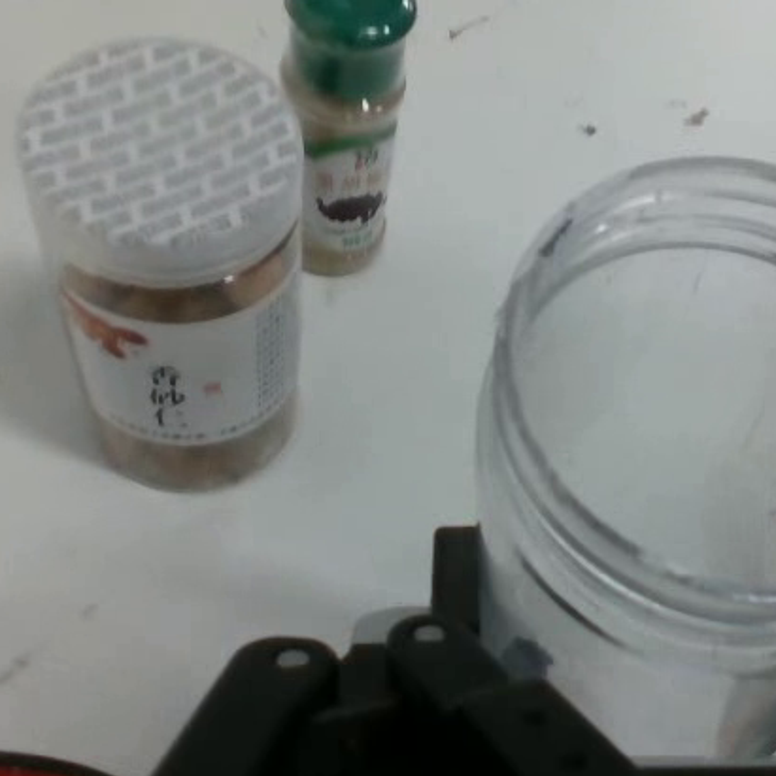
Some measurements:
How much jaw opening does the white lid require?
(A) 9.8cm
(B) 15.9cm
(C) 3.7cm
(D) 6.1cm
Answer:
D
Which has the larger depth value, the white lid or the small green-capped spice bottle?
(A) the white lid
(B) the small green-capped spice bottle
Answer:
B
